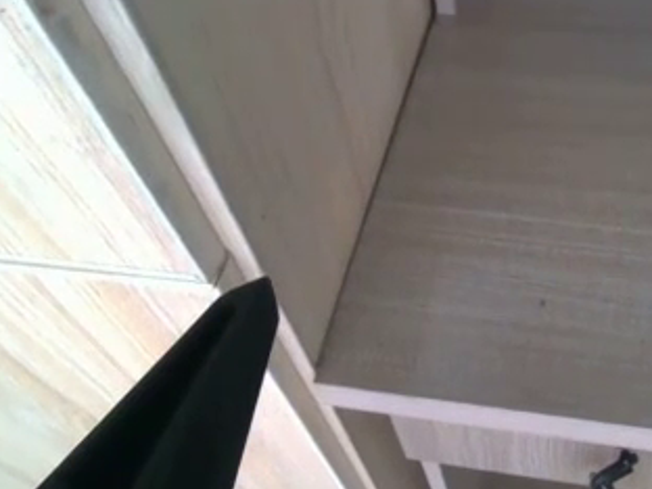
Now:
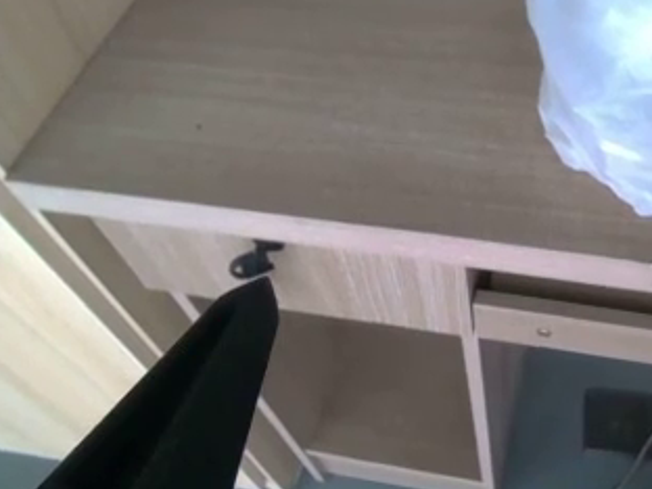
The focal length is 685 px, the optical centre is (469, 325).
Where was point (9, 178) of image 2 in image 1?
[317, 380]
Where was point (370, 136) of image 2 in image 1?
out of view
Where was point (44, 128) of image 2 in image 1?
[342, 305]
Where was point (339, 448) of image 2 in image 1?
out of view
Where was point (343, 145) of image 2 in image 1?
out of view
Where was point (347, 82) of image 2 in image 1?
out of view
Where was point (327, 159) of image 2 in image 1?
out of view
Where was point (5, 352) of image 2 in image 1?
out of view
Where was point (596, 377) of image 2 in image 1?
out of view
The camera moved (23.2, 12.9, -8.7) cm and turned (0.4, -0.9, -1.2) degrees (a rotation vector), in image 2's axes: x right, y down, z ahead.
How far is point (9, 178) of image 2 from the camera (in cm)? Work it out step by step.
Same point in image 1: (317, 380)
Lens distortion: small
Without the rotation = (317, 380) rotated by (-0.4, 0.9, 1.2) degrees = (327, 382)
Shift in x = 327 - 9 = 318 px
Pixels from centre = 327 - 469 = -142 px
Depth = (focal length · move right - pixels from centre · move ahead) / shift = (685 · 23.2 - (-142) · (-8.7)) / 318 = (15892 - 1235.4) / 318 = 14656.6 / 318 = 46.1 cm
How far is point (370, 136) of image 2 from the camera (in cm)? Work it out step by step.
Same point in image 1: out of view, so can't triangulate
Estimated depth ≈ 45.6 cm
